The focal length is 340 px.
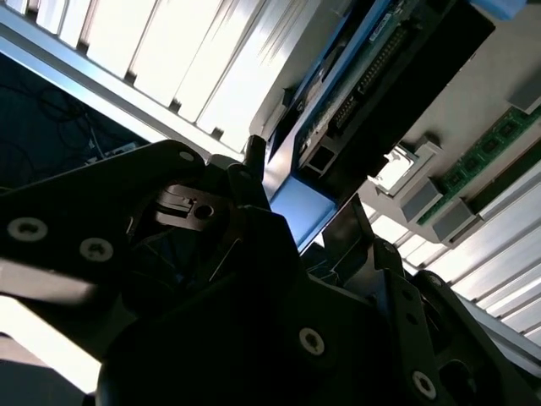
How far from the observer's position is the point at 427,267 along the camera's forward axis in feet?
1.098

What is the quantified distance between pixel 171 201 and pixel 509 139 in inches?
9.30

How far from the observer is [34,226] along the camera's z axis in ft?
0.211

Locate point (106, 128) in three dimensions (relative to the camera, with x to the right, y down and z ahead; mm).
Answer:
(-576, -258, 1172)

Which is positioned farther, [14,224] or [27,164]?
[27,164]

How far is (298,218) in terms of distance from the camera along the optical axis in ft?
0.403

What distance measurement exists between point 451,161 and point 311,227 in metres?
0.197

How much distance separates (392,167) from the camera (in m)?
0.261

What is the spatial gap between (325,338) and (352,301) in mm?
25

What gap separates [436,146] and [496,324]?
25.2cm

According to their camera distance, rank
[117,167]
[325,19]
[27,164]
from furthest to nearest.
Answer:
[27,164], [325,19], [117,167]

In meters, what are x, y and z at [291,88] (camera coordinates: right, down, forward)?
(0.016, -0.083, 0.246)

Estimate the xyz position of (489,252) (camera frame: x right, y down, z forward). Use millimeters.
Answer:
(211, 49, 319)

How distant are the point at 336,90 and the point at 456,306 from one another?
0.085 metres

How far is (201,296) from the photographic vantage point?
0.236ft

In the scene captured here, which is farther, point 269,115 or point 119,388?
point 269,115

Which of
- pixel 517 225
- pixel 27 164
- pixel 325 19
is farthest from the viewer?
pixel 27 164

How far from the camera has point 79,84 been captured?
26.3 centimetres

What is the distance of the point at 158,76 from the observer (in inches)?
10.15

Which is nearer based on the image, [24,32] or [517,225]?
[24,32]

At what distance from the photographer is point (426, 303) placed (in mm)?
109

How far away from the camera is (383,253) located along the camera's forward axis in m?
0.119

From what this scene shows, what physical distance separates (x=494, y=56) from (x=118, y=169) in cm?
25.0
